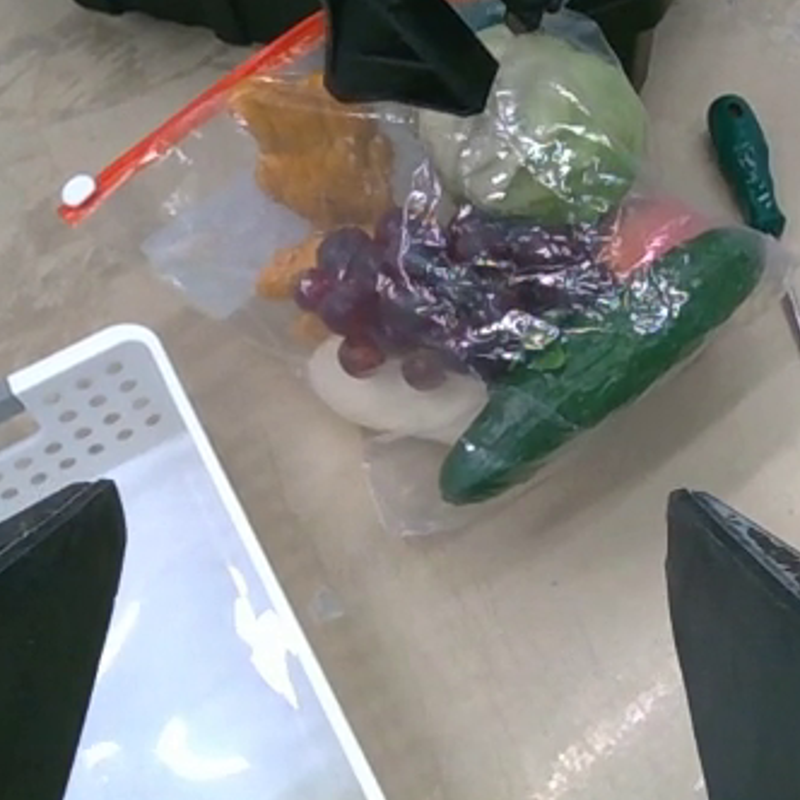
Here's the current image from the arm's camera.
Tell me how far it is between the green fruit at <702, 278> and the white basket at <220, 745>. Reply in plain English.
The green fruit at <702, 278> and the white basket at <220, 745> sit about 280 mm from each other.
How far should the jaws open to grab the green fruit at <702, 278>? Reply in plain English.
The physical width of the green fruit at <702, 278> comes out to 37 mm.
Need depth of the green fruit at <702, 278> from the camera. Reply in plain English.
Looking through the camera, the green fruit at <702, 278> is about 423 mm away.
